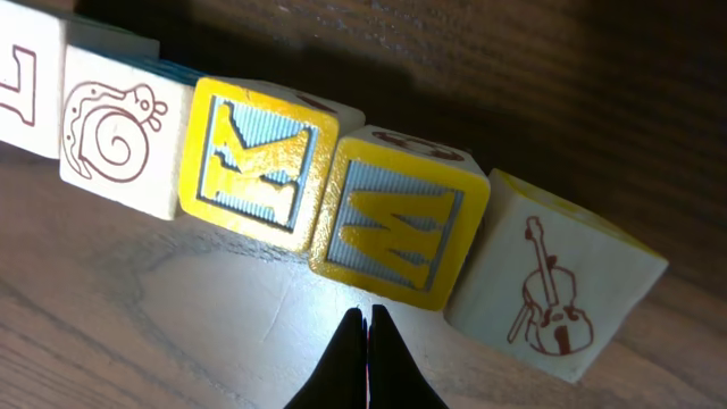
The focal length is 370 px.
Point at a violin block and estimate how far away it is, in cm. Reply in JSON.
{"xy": [558, 283], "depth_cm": 6.8}
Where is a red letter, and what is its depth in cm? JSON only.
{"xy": [23, 97], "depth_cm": 8.1}
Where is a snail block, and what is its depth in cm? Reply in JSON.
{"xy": [114, 143], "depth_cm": 7.8}
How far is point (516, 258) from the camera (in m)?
0.069
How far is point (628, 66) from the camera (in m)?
0.083
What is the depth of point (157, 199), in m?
0.079
